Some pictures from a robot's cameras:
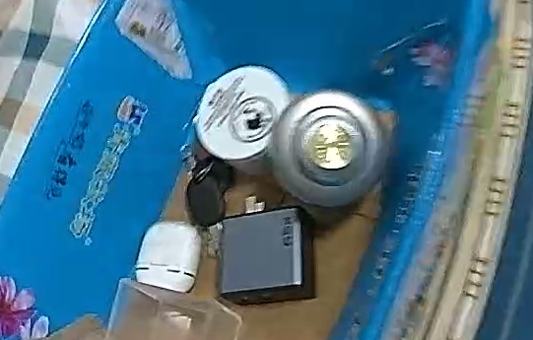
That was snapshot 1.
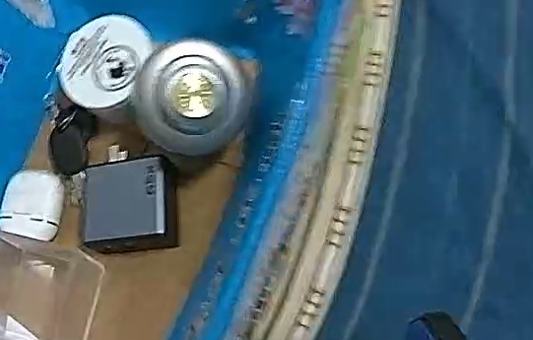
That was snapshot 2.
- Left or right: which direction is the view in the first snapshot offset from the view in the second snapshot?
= left
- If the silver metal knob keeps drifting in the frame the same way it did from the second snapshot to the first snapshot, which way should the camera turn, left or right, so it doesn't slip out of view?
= right
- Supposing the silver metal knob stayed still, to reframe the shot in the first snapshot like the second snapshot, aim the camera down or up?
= down
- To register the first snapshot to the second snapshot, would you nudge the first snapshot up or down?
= up
